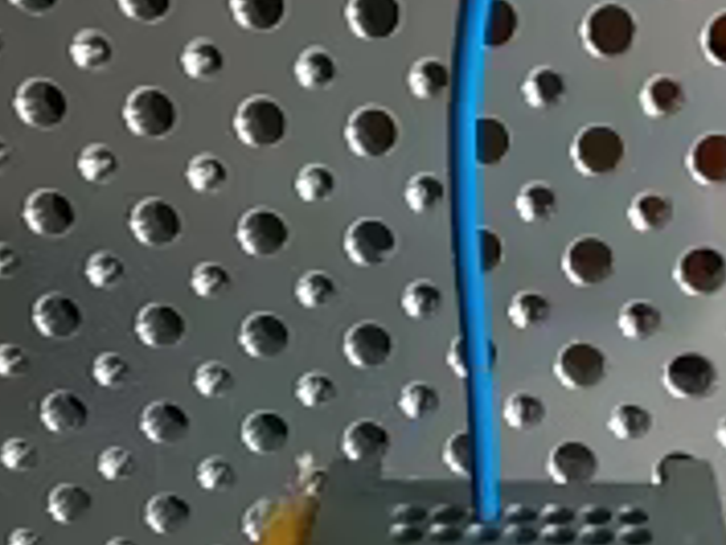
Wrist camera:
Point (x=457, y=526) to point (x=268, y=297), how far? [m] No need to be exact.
That's roughly 0.12 m.
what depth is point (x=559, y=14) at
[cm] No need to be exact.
It's roughly 21 cm from the lens.
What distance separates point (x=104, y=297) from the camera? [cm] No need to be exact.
I'd estimate 24 cm.
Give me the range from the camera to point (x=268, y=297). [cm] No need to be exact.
Depth: 23 cm.
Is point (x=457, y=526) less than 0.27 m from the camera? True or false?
true
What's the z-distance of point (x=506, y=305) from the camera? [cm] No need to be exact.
It's 22 cm away.
